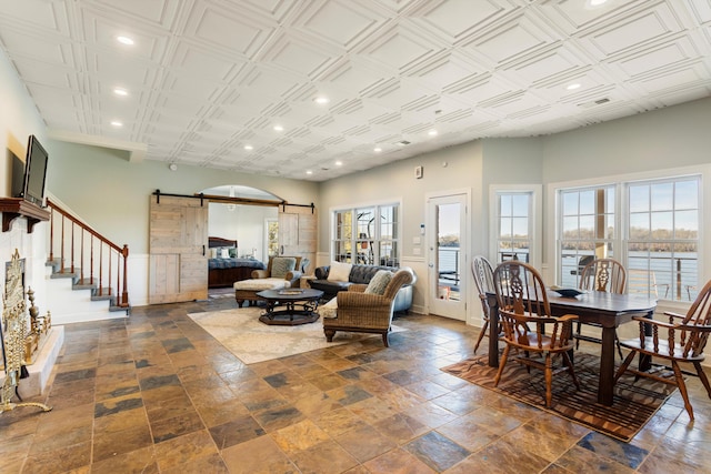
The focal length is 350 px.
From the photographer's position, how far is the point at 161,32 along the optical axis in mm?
2680

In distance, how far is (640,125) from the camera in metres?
4.23

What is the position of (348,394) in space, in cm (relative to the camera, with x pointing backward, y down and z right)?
(-289, 132, -6)

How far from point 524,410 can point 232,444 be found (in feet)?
6.96

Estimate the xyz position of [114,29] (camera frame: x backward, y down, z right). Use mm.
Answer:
(-2646, -1585, -1835)

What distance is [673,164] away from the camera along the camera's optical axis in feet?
13.0

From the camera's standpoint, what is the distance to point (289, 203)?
8680mm

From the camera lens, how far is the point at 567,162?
4941 mm

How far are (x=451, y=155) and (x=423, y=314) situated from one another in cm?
279

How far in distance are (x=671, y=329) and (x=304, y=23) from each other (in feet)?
11.7

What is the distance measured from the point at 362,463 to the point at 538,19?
318 centimetres

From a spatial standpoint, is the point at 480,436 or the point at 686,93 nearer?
the point at 480,436

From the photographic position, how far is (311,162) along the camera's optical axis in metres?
7.01

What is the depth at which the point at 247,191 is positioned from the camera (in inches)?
427

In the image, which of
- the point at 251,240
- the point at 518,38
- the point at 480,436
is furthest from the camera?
the point at 251,240

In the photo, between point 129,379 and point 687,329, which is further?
point 129,379

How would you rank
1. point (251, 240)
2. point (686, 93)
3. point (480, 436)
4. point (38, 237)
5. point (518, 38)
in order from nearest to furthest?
1. point (480, 436)
2. point (518, 38)
3. point (686, 93)
4. point (38, 237)
5. point (251, 240)

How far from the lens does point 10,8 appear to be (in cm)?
240

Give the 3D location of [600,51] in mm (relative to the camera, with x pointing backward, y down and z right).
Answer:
(-2896, -1549, 2045)

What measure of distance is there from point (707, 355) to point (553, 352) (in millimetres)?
2377

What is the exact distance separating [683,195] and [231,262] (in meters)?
9.08

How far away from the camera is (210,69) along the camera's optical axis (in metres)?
3.26

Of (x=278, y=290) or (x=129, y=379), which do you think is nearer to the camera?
(x=129, y=379)
